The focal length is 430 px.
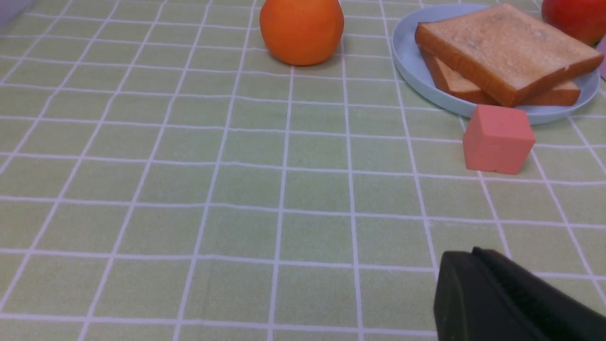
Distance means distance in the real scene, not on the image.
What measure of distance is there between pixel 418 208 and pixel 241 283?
5.05 inches

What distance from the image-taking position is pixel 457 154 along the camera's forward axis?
1.076 ft

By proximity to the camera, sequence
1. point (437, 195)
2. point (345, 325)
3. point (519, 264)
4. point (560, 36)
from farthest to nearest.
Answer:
point (560, 36) → point (437, 195) → point (519, 264) → point (345, 325)

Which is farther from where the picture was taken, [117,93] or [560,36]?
[560,36]

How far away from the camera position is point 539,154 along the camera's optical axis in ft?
1.092

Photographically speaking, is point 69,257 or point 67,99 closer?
point 69,257

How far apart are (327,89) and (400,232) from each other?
15.8 cm

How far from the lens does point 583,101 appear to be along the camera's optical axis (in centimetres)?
35.6

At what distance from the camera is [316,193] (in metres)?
0.293

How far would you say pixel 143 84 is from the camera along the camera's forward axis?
14.44 inches

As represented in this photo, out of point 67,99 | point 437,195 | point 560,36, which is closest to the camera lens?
point 437,195

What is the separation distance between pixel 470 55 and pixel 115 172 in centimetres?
29.5

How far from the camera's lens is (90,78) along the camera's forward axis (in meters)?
0.369

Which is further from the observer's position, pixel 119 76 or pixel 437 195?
pixel 119 76

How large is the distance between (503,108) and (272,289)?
210mm

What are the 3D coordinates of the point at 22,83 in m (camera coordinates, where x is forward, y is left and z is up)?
(0.358, 0.236, 0.077)

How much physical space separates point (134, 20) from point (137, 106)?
0.473ft

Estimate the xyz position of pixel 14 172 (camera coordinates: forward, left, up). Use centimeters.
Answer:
(29.1, 19.7, 0.2)

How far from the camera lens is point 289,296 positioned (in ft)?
0.787

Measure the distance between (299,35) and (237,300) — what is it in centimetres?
23.4

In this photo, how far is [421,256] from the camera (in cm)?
26.3

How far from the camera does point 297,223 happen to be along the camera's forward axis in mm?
274

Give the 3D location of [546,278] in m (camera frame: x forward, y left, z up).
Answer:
(0.256, -0.144, -0.061)
